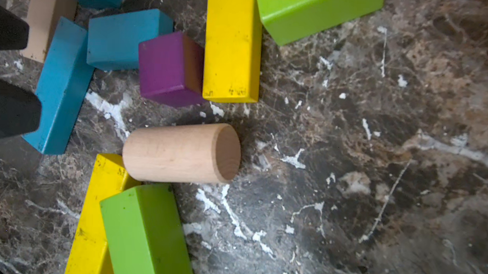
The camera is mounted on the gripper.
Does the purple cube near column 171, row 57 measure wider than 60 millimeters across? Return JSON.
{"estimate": false}

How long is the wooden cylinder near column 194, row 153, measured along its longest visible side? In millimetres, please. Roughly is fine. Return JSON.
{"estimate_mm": 65}

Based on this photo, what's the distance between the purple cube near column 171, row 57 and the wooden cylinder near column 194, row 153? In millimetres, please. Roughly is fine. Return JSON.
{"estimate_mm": 50}

